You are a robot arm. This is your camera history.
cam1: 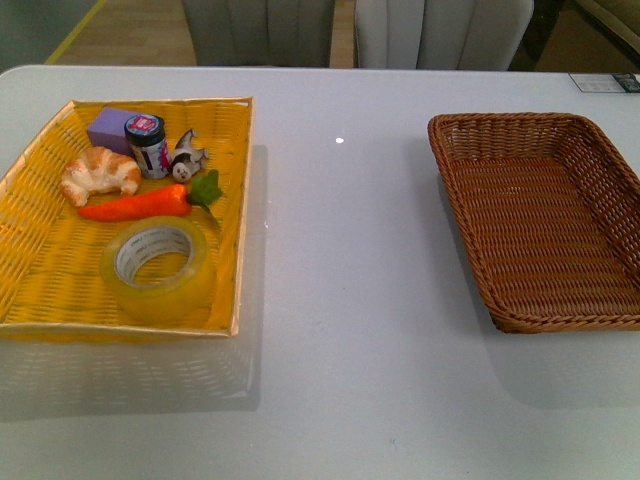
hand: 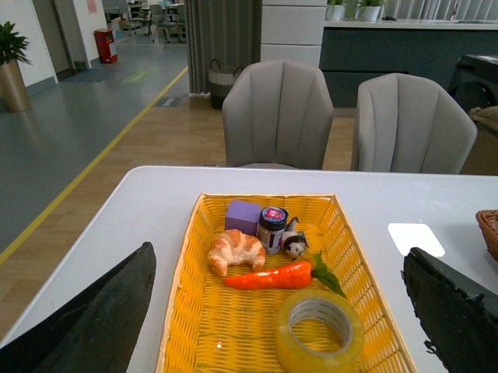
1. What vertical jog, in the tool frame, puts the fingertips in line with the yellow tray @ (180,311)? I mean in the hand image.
0.266 m down
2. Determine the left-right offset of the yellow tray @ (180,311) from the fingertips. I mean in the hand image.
0.097 m to the left
